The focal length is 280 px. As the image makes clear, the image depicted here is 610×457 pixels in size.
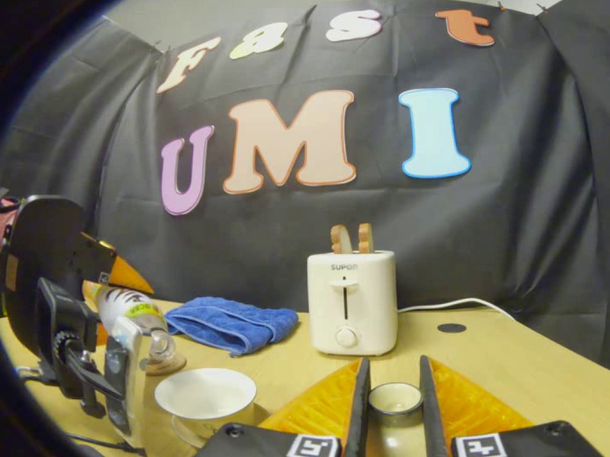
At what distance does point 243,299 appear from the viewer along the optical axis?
83.0 cm

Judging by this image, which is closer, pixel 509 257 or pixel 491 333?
pixel 491 333

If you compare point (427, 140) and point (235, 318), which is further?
point (427, 140)

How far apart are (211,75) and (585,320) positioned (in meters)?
1.556

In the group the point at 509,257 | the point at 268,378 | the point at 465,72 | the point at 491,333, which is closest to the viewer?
the point at 268,378

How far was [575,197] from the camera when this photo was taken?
1.494 ft

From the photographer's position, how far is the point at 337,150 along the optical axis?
729mm

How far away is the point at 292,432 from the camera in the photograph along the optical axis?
0.072 m

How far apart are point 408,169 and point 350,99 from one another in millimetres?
297

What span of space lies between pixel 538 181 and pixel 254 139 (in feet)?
2.671

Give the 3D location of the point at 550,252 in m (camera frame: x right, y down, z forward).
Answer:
(0.610, 0.061, 0.496)

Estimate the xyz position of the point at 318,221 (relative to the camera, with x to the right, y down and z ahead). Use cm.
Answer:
(3.7, -2.1, 75.0)

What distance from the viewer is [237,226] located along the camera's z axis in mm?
825

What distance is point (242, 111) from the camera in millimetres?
829

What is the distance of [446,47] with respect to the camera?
64.6cm

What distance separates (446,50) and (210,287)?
3.757ft

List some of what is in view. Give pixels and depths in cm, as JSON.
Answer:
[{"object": "teacup lid", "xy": [395, 423], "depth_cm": 8.8}]

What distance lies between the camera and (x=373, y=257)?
418mm
